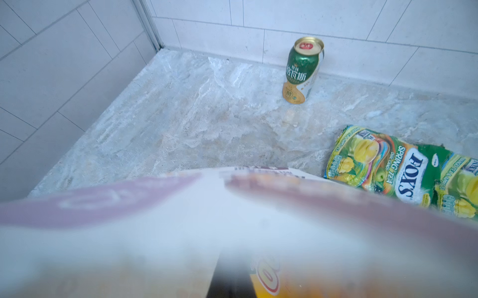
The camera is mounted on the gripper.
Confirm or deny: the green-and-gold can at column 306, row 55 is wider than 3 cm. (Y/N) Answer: Y
